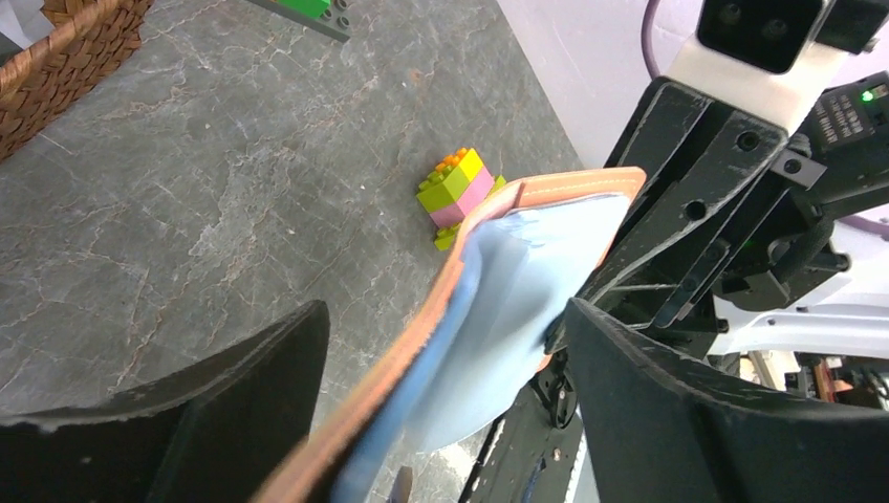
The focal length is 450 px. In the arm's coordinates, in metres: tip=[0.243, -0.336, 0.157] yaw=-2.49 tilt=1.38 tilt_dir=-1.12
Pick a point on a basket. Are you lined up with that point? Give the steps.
Basket: pixel (53, 72)
Spot straight below the gripper: (252, 365)
Error right in the image ≈ -0.114 m
Error up in the image ≈ 0.080 m
Image right, in the arm's axes = (cos(yaw), sin(yaw)) = (cos(-2.49), sin(-2.49)) = (-0.795, -0.606)
Image up, in the arm's axes = (-sin(yaw), cos(yaw)) = (0.606, -0.795)
Move = error right × image right + error up × image up = -0.114 × (-0.795, -0.606) + 0.080 × (0.606, -0.795) = (0.139, 0.005) m
Goal = tip + move = (0.243, -0.336) + (0.139, 0.005) = (0.382, -0.331) m
Distance to move = √(0.139² + 0.005²) = 0.139 m
Lined up (within 0.02 m)? 0.139 ≥ 0.02, so no
